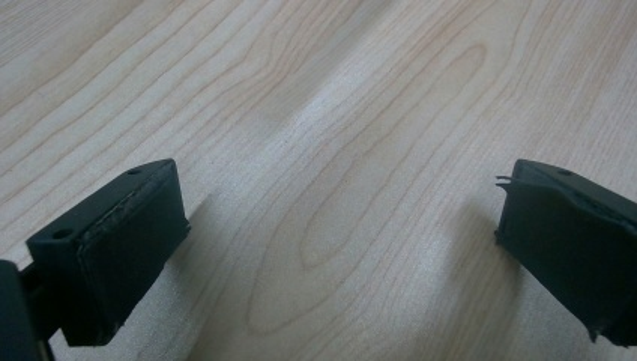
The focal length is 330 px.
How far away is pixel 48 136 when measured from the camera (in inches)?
4.20

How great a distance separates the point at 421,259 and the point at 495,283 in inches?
0.83

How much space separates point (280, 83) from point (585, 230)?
0.09 meters

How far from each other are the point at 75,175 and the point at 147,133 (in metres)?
0.03

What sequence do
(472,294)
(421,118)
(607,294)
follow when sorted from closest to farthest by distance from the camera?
(607,294)
(472,294)
(421,118)

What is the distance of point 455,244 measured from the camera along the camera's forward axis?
95mm

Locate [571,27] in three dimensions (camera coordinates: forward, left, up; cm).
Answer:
(12.6, -9.9, 6.0)

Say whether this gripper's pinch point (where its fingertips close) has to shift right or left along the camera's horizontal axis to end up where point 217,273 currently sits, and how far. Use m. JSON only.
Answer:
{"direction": "left", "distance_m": 0.038}

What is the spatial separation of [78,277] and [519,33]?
0.15 meters

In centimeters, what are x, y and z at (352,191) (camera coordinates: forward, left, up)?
(10.0, -1.0, -0.3)

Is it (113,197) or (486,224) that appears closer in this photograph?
(113,197)

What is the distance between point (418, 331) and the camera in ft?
0.28

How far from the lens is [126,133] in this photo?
0.11 meters

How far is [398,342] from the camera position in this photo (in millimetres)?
85

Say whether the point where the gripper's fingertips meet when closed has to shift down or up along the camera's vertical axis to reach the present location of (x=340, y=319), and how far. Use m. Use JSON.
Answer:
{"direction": "down", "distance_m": 0.035}

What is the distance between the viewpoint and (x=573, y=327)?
3.41 inches

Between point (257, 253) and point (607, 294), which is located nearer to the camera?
point (607, 294)

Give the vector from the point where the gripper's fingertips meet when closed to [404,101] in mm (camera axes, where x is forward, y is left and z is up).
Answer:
(1, -20, 29)

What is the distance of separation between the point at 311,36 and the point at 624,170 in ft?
0.38

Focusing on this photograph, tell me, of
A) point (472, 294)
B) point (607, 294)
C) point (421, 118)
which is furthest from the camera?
point (421, 118)

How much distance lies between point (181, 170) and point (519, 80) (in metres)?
0.12

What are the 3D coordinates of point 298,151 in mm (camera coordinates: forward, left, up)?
(105, 7, 10)

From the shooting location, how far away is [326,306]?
3.47 inches

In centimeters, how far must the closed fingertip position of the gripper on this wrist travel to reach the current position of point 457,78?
5.6

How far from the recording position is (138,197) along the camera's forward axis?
0.07 metres

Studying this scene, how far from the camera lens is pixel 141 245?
6.8 cm

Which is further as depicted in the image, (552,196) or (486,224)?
(486,224)
